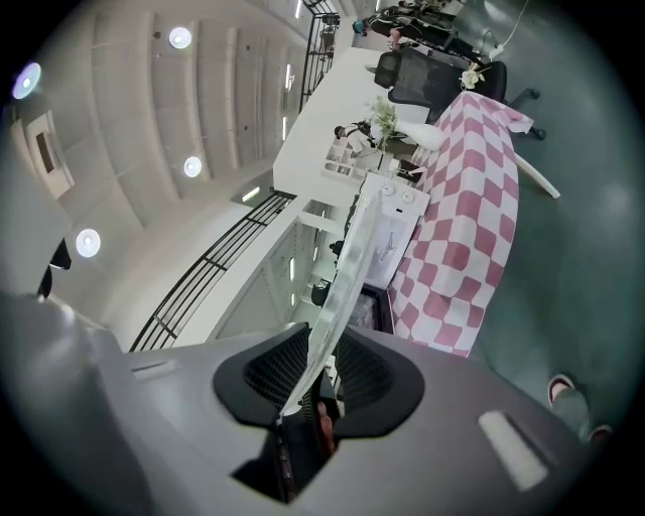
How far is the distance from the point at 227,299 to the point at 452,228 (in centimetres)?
305.7

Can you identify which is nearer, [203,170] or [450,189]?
[450,189]

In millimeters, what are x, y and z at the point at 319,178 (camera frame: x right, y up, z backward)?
(-72, 1885, -3593)

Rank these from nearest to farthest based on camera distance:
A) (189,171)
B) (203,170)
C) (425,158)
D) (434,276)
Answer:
1. (434,276)
2. (425,158)
3. (189,171)
4. (203,170)

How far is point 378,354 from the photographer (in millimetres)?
66

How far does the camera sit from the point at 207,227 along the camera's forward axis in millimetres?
3352

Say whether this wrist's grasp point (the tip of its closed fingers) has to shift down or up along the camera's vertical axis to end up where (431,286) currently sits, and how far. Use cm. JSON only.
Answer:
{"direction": "down", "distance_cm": 3.6}

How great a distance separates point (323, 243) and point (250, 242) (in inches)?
98.51

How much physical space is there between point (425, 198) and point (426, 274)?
284mm

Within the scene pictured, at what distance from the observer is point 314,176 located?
142.13 inches

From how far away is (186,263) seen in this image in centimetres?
268.5

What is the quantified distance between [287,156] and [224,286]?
11.341 feet

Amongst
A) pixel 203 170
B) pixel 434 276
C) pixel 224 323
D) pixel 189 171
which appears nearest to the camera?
pixel 434 276

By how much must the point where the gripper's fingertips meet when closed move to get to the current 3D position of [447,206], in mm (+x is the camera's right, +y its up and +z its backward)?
(389, 200, -273)

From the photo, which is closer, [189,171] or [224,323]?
[224,323]

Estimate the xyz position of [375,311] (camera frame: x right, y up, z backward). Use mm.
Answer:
(195, -214, -530)

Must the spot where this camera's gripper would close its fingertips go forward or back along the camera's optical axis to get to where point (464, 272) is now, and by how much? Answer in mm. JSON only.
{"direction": "forward", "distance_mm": 210}

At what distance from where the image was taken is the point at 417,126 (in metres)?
0.462

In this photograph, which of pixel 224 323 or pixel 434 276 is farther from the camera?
pixel 224 323

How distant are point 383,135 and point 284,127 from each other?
5.483 meters

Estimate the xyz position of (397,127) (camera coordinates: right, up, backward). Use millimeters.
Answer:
(315, 536, -497)

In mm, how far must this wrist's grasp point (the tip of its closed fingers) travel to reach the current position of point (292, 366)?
32

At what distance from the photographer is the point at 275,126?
13.865 ft

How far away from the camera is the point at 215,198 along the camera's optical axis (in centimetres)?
393.3

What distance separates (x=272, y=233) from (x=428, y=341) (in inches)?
138.32

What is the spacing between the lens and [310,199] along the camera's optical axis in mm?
4265

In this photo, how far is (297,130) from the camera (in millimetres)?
3055
